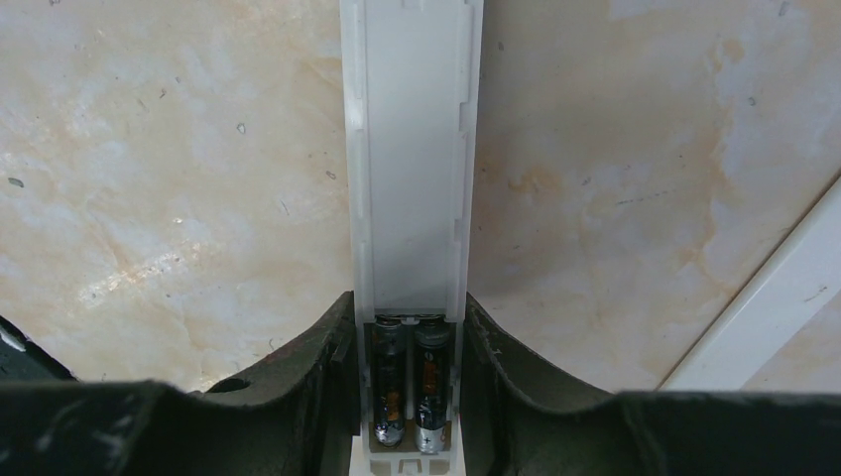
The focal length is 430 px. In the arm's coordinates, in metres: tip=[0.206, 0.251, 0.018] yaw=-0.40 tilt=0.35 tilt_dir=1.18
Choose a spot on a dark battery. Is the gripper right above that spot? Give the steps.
Dark battery: at (390, 331)
Going straight down, the gripper lands at: (409, 299)
Gap right in the picture ≈ -0.004 m
Gap up in the picture ≈ 0.016 m (measured parallel to the ground, though from here the point appears below the landing spot)
Picture right, in the arm's axes = (cos(yaw), sin(yaw)) = (cos(-0.40), sin(-0.40)) = (0.921, -0.389)
Picture up, in the arm's axes = (-sin(yaw), cos(yaw)) = (0.389, 0.921)
Move = gap right · picture right + gap up · picture up = -0.004 · (0.921, -0.389) + 0.016 · (0.389, 0.921) = (0.003, 0.016) m
Goal = tip + move = (0.206, 0.251) + (0.003, 0.016) = (0.209, 0.267) m
Distance to move = √(0.003² + 0.016²) = 0.016 m
Lined up (within 0.02 m)? 0.016 < 0.02, so yes
